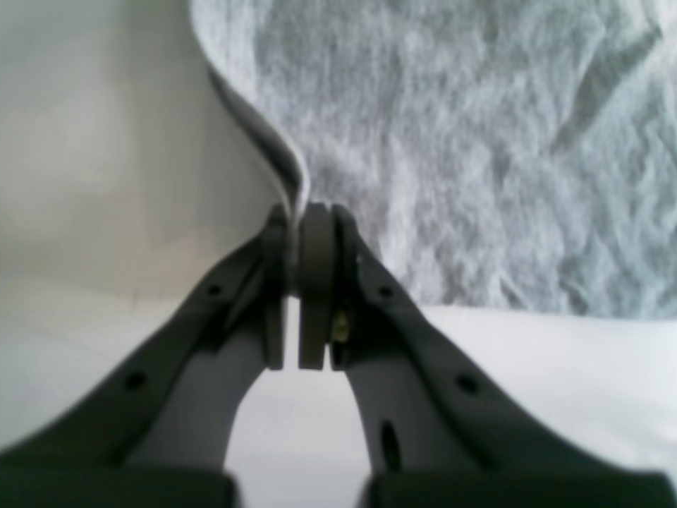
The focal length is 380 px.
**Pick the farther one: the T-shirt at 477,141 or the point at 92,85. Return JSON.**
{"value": "T-shirt at 477,141"}

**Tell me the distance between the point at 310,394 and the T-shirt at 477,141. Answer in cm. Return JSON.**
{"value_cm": 10.7}

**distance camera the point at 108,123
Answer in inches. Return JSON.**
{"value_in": 3.8}

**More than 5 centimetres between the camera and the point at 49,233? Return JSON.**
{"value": true}

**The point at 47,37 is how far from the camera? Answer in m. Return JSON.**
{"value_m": 0.092}

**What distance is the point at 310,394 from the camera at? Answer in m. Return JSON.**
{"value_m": 0.123}

